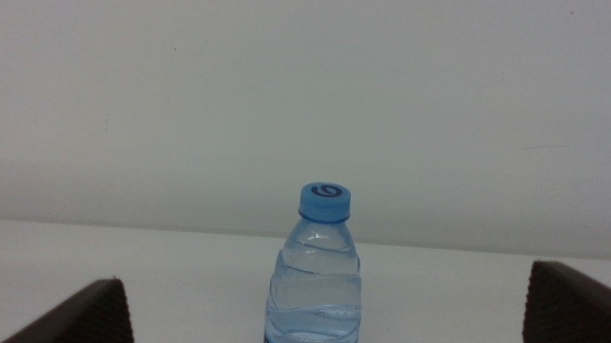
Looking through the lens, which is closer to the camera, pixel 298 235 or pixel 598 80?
pixel 298 235

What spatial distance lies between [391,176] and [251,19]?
256 millimetres

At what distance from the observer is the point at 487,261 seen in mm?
612

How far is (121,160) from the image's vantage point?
0.636 meters

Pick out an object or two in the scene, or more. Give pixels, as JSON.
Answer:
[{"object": "water bottle", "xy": [313, 285]}]

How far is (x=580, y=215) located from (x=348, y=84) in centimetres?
35.5

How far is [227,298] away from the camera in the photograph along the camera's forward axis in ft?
1.616

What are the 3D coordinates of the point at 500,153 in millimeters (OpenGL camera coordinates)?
(244, 23, -639)

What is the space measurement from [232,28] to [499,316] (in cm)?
42.2

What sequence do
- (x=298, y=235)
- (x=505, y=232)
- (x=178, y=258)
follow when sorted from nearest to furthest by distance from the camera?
(x=298, y=235)
(x=178, y=258)
(x=505, y=232)

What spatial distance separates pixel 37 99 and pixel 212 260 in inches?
11.36

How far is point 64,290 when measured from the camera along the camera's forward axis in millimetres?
476

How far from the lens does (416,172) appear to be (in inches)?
25.43

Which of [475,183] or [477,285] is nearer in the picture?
[477,285]

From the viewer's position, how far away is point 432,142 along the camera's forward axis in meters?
0.633

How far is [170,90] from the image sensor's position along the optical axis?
0.607m

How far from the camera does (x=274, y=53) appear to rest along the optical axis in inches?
23.40

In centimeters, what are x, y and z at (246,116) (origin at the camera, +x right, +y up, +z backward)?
(-7.3, 6.8, -61.9)
